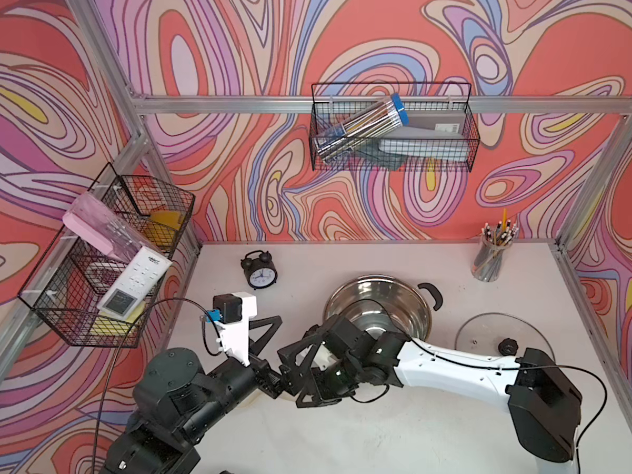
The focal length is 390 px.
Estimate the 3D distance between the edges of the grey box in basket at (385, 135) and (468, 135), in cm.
20.9
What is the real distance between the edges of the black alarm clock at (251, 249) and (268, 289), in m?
0.125
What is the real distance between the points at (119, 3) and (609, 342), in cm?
139.0
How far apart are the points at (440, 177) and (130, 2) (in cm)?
79.9
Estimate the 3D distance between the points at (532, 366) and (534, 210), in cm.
82.3
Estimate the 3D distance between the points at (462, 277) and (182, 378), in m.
0.900
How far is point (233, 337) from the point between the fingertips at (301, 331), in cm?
12.0
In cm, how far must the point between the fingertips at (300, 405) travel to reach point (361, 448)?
17.8
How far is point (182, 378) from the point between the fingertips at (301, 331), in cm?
20.6
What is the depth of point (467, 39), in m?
0.836
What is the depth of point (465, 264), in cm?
117.1
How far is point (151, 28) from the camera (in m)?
0.801
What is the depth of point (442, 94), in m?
0.922
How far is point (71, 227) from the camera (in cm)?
65.2
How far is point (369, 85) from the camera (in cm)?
90.6
